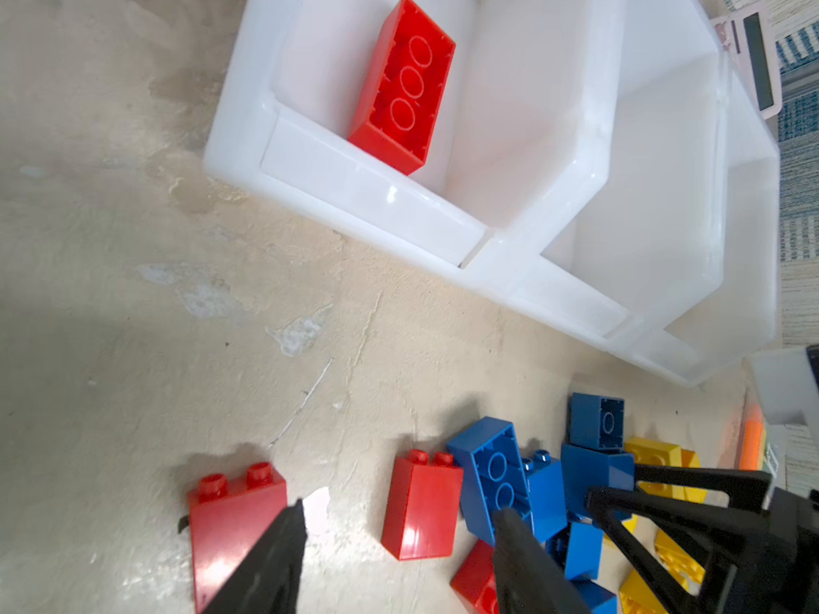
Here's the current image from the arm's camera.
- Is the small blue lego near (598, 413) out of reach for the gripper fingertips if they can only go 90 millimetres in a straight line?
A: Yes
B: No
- A
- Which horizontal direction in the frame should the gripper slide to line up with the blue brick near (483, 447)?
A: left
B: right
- B
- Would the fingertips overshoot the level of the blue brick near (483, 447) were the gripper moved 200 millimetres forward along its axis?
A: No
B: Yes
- B
